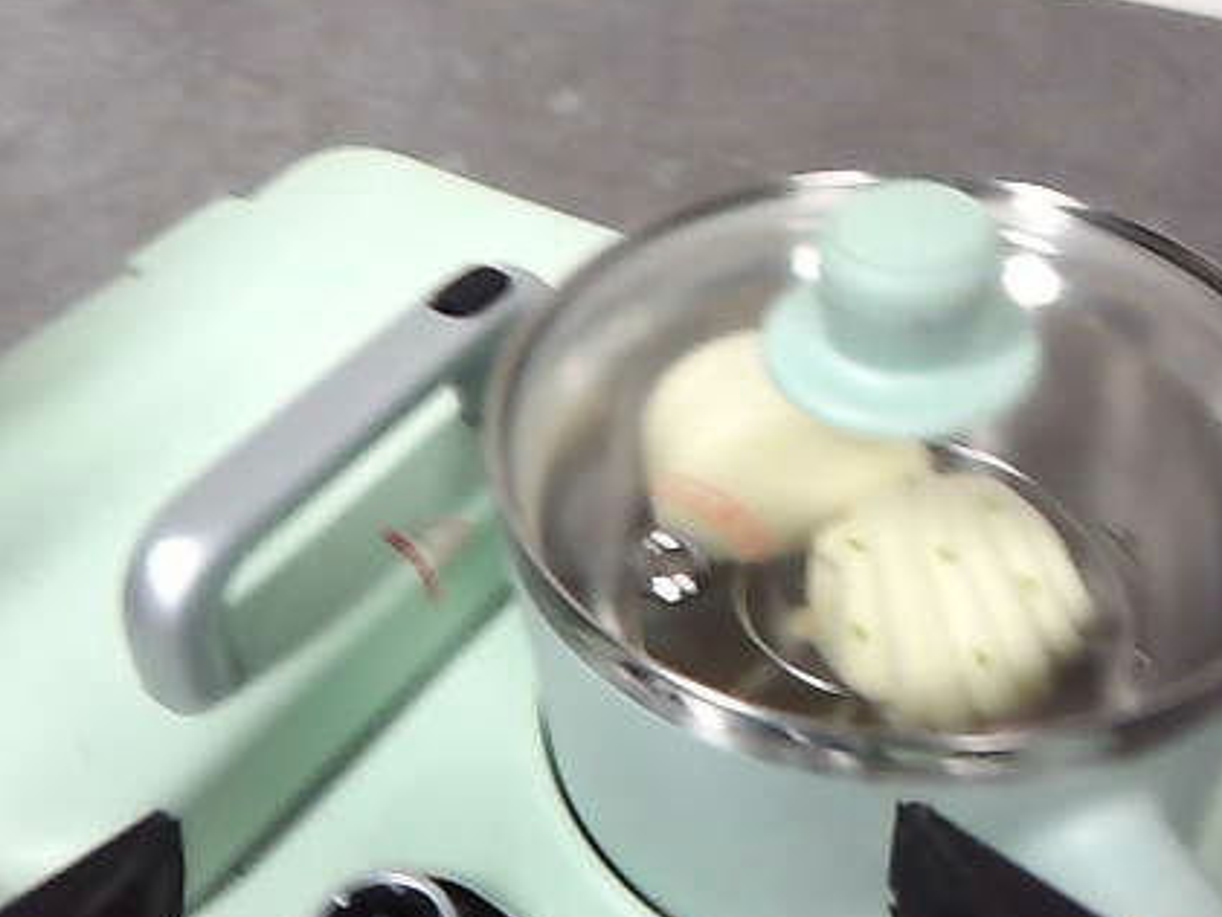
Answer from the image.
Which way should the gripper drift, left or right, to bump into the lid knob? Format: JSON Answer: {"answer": "right"}
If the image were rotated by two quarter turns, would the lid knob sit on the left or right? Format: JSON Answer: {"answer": "left"}
